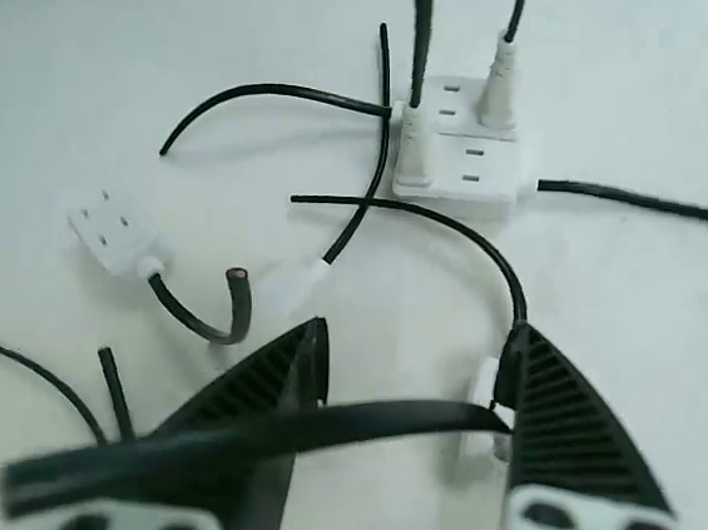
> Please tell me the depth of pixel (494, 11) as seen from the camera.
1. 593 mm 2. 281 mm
2
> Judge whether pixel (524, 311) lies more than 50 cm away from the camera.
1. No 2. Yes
1
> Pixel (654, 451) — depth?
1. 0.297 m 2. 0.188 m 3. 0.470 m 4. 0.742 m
2
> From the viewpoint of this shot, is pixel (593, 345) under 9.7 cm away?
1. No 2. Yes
1
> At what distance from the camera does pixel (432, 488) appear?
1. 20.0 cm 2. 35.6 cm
1
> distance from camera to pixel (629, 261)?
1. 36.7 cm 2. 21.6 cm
2
